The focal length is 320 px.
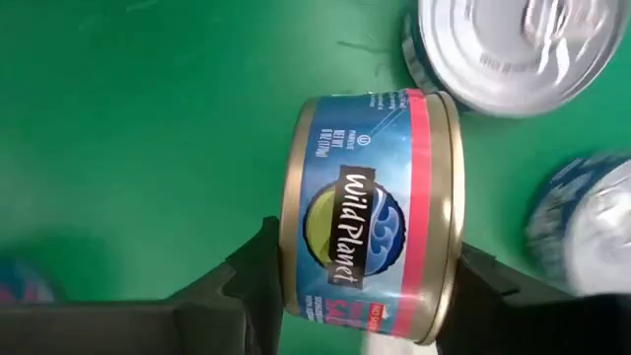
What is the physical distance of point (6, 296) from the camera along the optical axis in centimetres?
16.1

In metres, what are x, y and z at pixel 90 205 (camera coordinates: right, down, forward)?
(-0.132, 0.015, 0.181)

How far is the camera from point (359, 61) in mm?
174

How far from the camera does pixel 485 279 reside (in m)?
0.066

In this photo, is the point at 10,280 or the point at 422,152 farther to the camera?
the point at 10,280

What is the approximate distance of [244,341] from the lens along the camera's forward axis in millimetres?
65

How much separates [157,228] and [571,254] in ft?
0.740

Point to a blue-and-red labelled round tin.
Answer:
(373, 213)

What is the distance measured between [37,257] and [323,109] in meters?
0.201

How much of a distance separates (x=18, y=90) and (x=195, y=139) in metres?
0.099

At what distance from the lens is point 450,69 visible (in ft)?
0.454

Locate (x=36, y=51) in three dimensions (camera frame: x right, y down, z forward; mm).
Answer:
(-152, -69, 170)

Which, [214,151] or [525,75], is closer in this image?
[525,75]

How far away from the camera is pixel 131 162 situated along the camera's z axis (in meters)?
0.179

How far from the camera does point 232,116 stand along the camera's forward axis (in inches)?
6.94

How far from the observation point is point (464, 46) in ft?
0.451

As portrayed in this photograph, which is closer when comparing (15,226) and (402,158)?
(402,158)

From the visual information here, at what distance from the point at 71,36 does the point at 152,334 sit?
19.9 cm
